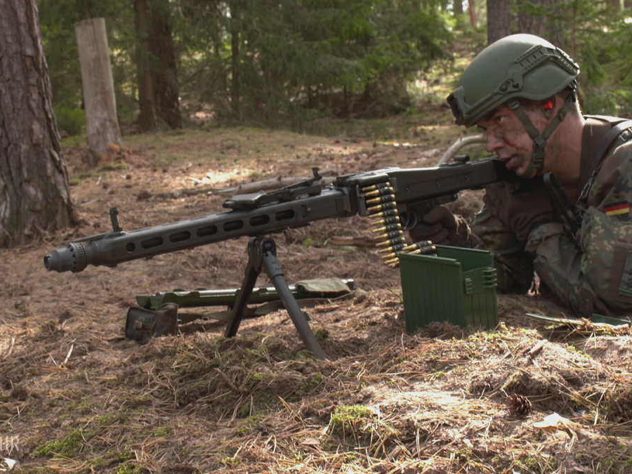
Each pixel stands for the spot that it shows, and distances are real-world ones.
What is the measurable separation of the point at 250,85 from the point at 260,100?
459 mm

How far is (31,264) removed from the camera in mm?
6734

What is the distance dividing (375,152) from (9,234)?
6.56 m

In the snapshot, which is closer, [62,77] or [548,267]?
[548,267]

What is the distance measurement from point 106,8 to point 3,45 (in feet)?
25.7

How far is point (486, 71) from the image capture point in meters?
4.20

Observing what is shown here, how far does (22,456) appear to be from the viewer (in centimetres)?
318

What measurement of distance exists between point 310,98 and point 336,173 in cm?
878

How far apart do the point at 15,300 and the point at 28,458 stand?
3.01 meters

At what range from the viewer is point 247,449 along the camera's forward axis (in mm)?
2922

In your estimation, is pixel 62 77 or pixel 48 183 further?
pixel 62 77

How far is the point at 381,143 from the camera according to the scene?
13772 mm

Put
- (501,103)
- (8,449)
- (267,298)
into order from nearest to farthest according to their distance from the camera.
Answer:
1. (8,449)
2. (501,103)
3. (267,298)

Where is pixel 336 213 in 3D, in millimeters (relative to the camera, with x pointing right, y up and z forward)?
(125, 146, 4149)

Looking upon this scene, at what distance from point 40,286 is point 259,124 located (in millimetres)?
10989

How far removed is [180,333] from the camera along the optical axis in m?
4.70

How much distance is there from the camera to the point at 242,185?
9.12 m

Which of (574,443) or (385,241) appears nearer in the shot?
(574,443)

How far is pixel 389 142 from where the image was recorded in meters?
14.1

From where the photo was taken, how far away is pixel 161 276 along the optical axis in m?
6.37

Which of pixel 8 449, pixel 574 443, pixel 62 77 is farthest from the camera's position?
pixel 62 77

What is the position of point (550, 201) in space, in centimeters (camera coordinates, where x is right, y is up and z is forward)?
(157, 23, 460)

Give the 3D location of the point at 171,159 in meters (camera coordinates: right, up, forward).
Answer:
(-2.59, 1.39, 12.10)
